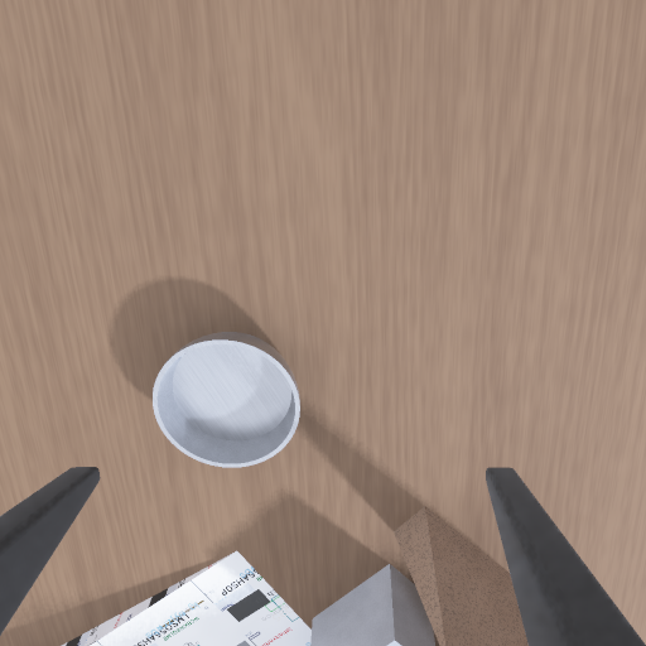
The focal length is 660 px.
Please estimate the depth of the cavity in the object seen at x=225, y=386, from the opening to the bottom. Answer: 1.6 cm
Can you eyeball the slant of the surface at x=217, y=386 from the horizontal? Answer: 0°
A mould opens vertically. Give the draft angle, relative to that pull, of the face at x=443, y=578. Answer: 0°
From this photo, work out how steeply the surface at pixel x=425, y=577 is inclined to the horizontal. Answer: 90°
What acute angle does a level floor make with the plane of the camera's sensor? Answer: 23°
